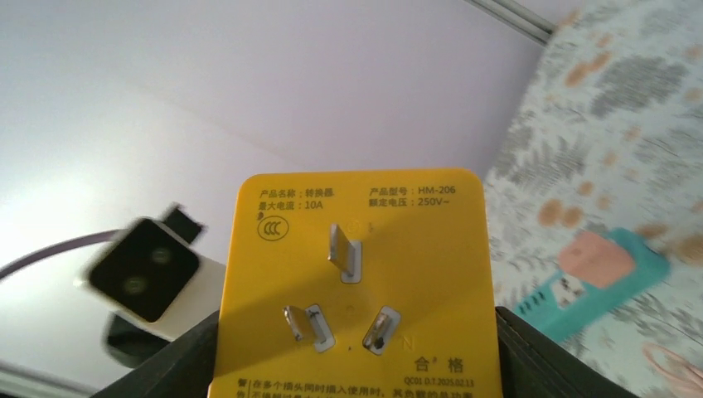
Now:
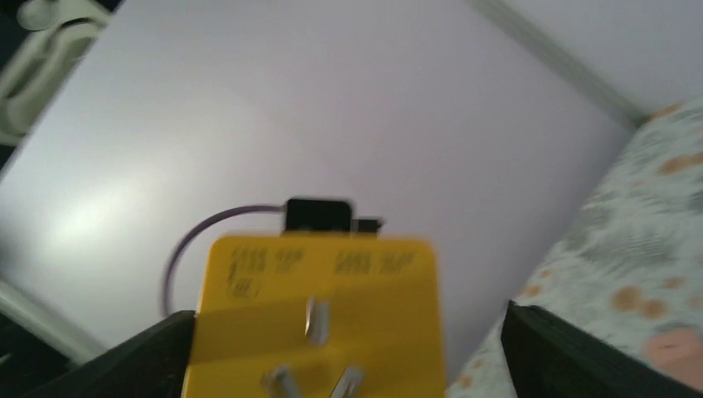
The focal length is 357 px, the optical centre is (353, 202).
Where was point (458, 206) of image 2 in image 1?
[390, 155]
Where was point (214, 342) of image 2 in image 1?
on the gripper
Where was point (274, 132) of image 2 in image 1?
[184, 119]
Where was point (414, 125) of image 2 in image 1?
[329, 82]
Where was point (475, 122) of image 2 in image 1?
[390, 66]
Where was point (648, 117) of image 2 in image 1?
[556, 25]
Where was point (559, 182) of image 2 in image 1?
[483, 110]
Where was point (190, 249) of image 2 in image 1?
hidden
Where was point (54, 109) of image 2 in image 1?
out of view
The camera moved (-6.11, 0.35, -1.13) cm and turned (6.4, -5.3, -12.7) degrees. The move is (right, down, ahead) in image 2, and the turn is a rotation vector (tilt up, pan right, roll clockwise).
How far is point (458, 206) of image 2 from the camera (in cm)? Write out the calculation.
In image 1: (390, 155)
Lens distortion: small
Without the rotation = (390, 155) rotated by (-6.4, 5.3, 12.7) degrees = (428, 207)
Shift in x = 428 - 458 = -30 px
Pixels from centre = 428 - 353 = 75 px
Depth = (focal length · move right - pixels from centre · move ahead) / shift = (357 · (-6.11) - 75 · (-1.13)) / (-30) = (-2181.27 - (-84.75)) / (-30) = -2096.52 / (-30) = 69.9 cm
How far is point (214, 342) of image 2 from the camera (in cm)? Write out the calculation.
In image 1: it moves with the camera, so can't triangulate
Depth ≈ 8.6 cm
